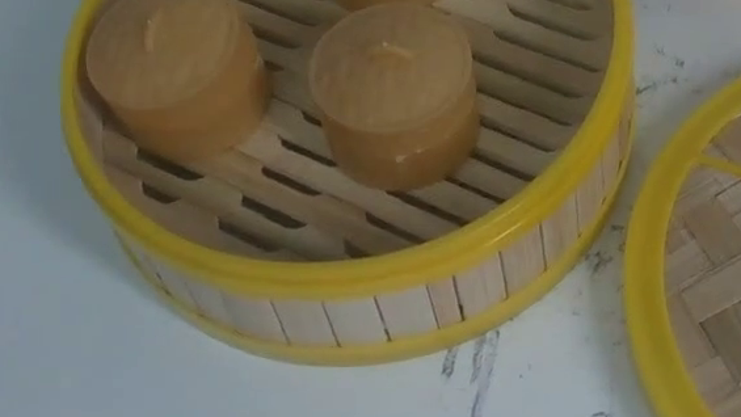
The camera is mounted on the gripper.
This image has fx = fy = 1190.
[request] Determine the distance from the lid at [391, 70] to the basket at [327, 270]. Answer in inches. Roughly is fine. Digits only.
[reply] 3
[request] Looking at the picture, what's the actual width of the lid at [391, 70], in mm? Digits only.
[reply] 60
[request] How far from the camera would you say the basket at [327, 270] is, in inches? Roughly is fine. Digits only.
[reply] 16
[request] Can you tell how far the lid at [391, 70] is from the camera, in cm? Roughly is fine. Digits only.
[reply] 44
